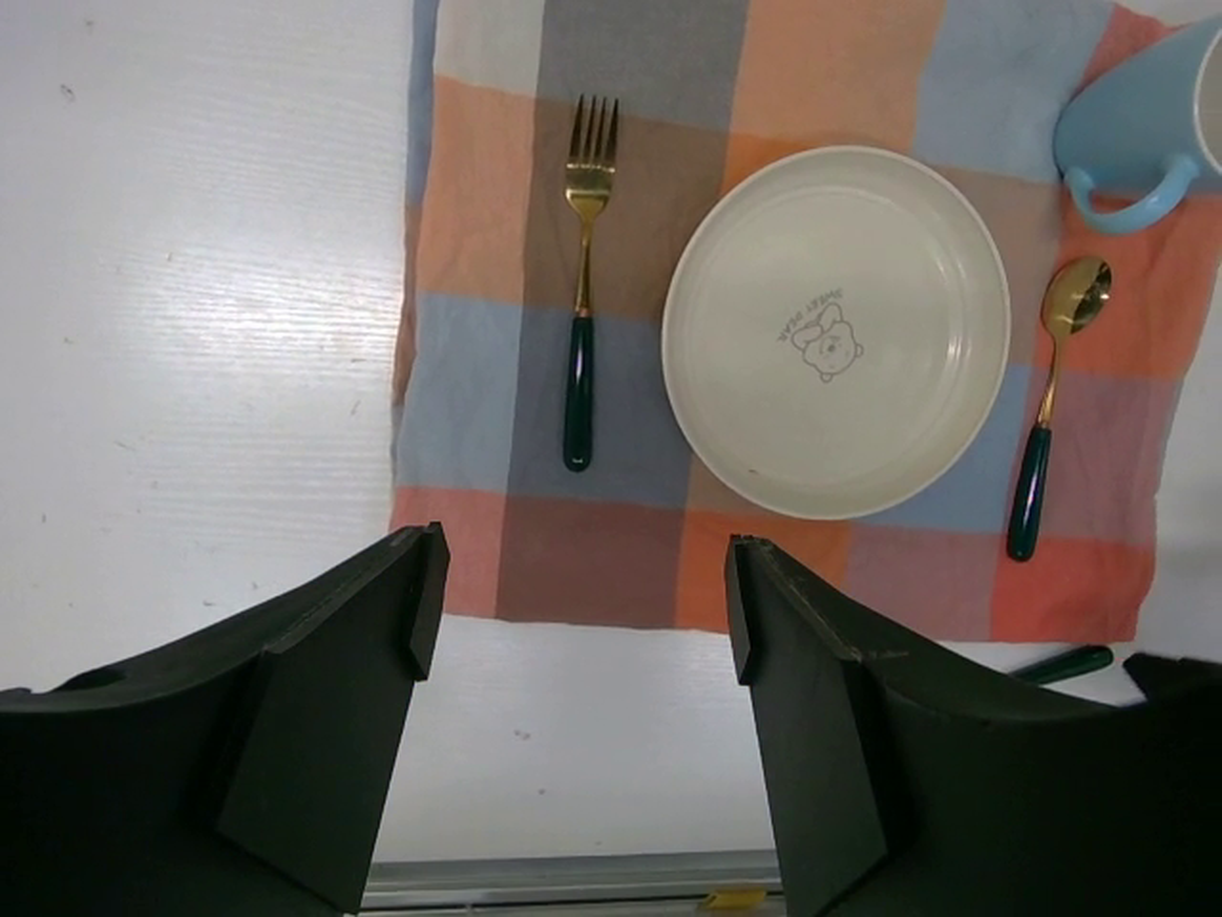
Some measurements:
Input: Determine whether the plate is wider than 9 cm. Yes or no?
Output: yes
Input: Along the viewing direction, how far away is the mug? Report lengths in centimetres. Number only.
Output: 36
Input: Find the distance between the fork and the camera. Report lengths in centimetres. Number only.
Output: 37
Input: Depth of the plate from the viewer? Report lengths in centimetres. Number only.
Output: 42
